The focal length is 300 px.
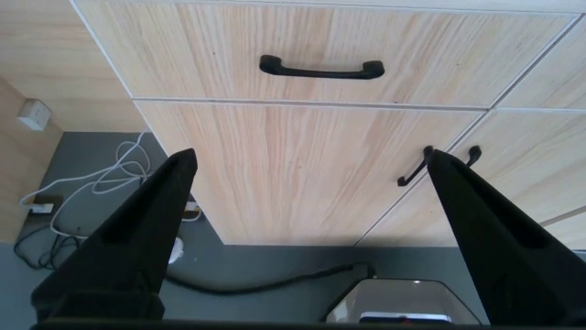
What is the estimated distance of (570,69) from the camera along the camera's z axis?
0.305 m

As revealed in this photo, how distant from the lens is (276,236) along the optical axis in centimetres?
82.9

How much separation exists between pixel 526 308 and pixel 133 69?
1.113ft

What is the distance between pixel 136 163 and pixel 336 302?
790 millimetres

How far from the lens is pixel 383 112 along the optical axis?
363 millimetres

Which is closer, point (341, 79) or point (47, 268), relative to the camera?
point (341, 79)

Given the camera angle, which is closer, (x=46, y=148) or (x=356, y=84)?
(x=356, y=84)

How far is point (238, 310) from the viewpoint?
0.859 m

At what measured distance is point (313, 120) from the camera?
37.6 centimetres

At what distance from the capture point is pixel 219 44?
0.274m

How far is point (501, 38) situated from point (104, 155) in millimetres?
1147

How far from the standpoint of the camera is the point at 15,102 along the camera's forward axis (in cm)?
89.8

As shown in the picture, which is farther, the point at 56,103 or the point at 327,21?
the point at 56,103

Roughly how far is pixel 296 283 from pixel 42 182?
0.888 m

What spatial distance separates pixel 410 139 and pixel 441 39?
6.57 inches

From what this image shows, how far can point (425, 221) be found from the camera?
73.5 cm

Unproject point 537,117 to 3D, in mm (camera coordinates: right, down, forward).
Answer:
(301, -63, 375)

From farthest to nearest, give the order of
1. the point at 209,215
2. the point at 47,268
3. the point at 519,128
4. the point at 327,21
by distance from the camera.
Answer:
1. the point at 47,268
2. the point at 209,215
3. the point at 519,128
4. the point at 327,21

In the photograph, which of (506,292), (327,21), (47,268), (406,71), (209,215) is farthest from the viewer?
(47,268)

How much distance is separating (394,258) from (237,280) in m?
0.484

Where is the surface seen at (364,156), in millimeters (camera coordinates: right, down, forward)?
(107, -18, 455)

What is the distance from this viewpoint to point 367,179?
52.3cm

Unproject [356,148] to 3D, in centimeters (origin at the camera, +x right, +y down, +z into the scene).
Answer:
(9.0, -2.8, 43.6)
